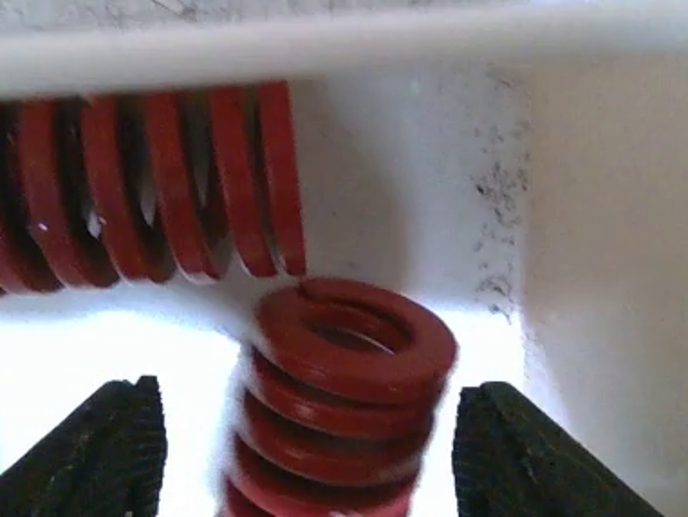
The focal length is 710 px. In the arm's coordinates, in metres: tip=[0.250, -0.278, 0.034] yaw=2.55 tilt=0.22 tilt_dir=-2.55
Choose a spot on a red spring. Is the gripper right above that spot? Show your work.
Red spring: at (349, 364)
Going straight down, the gripper lands at: (315, 415)
Error right in the image ~ 0.004 m
Error up in the image ~ 0.006 m
Image right, in the arm's axes = (cos(yaw), sin(yaw)) = (cos(2.55), sin(2.55)) = (-0.830, 0.558)
Image up, in the arm's axes = (-sin(yaw), cos(yaw)) = (-0.558, -0.830)
Move = error right * image right + error up * image up = 0.004 * (-0.830, 0.558) + 0.006 * (-0.558, -0.830) = (-0.007, -0.003) m
New position = tip + move = (0.250, -0.278) + (-0.007, -0.003) = (0.243, -0.281) m
Length of the move = sqrt((-0.007)**2 + (-0.003)**2) = 0.008 m
Lined up (within 0.02 m)? 0.008 < 0.02, so yes
